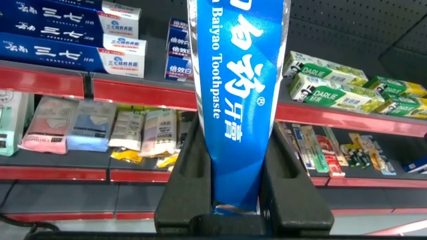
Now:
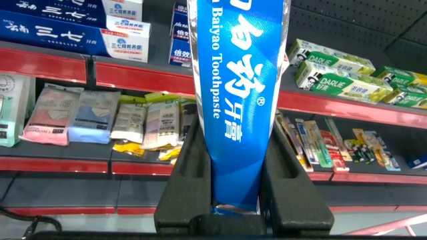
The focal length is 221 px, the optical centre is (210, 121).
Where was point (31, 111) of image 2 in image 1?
[29, 120]
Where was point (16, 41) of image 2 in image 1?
[15, 59]
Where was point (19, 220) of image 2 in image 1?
[17, 226]
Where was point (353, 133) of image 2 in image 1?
[350, 138]
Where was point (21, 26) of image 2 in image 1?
[20, 46]
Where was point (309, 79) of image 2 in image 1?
[302, 91]
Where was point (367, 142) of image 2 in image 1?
[363, 146]
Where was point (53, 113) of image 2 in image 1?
[51, 121]
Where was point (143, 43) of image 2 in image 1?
[139, 60]
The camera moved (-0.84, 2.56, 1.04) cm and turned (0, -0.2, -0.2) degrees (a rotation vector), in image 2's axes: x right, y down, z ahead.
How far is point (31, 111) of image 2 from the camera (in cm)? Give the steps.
Same point in image 1: (29, 120)
Lens distortion: small
With the camera's turn undone = (29, 120) rotated by (0, 0.2, 0.2) degrees = (30, 119)
Shift in y = 119 − 111 = 8 px, too small to triangulate
Depth by eye ≈ 68.7 cm
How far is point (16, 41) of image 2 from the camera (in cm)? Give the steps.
Same point in image 1: (15, 59)
Lens distortion: small
With the camera's turn undone = (15, 59) rotated by (0, 0.2, 0.2) degrees = (17, 59)
Shift in y = 59 − 41 = 18 px
Pixels from centre = 59 − 121 = -62 px
Depth = (focal length × move down − pixels from centre × move ahead) / shift = (221 × 2.56 − (-62) × 1.04) / 18 = (565.76 − (-64.48)) / 18 = 630.24 / 18 = 35.0 cm
